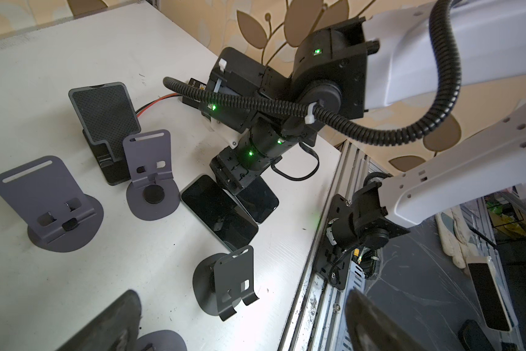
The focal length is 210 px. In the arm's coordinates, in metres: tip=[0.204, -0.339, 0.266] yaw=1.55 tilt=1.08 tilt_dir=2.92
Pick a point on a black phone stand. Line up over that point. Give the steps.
Black phone stand: pixel (223, 274)
Where the gripper would land: (182, 317)
Offset right in the picture ~ 0.032 m
Offset up in the picture ~ 0.041 m
Picture right, in the arm's axes = (cos(yaw), sin(yaw)) = (cos(1.55), sin(1.55)) = (0.021, 1.000)
Picture up, in the arm's axes = (-sin(yaw), cos(yaw)) = (-1.000, 0.021)
Move = offset right * picture right + offset up * picture up = 0.032 * (0.021, 1.000) + 0.041 * (-1.000, 0.021) = (-0.040, 0.033) m
New position = tip + move = (0.204, -0.339) + (-0.040, 0.033) = (0.164, -0.306) m
Length of the move = sqrt((-0.040)**2 + 0.033**2) = 0.052 m
Lined up already (within 0.02 m)? 0.052 >= 0.02, so no
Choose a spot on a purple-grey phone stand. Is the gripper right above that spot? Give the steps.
Purple-grey phone stand: pixel (38, 187)
Where the gripper would land: (182, 317)
Offset right in the picture ~ -0.179 m
Offset up in the picture ~ 0.108 m
Picture right, in the arm's axes = (cos(yaw), sin(yaw)) = (cos(1.55), sin(1.55)) = (0.021, 1.000)
Picture up, in the arm's axes = (-sin(yaw), cos(yaw)) = (-1.000, 0.021)
Move = offset right * picture right + offset up * picture up = -0.179 * (0.021, 1.000) + 0.108 * (-1.000, 0.021) = (-0.112, -0.177) m
New position = tip + move = (0.204, -0.339) + (-0.112, -0.177) = (0.092, -0.516) m
Length of the move = sqrt((-0.112)**2 + (-0.177)**2) = 0.209 m
Lined up (within 0.02 m)? 0.209 >= 0.02, so no
